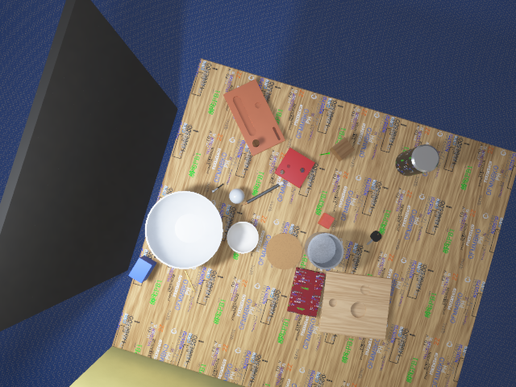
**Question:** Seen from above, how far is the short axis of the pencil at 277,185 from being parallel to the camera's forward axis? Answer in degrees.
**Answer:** 29

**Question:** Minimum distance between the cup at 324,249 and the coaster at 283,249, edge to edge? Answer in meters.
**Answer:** 0.006

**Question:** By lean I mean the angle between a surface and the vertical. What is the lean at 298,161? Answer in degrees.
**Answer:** 90

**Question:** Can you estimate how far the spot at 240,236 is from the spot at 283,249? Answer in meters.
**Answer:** 0.117

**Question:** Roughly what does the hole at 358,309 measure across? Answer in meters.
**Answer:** 0.041

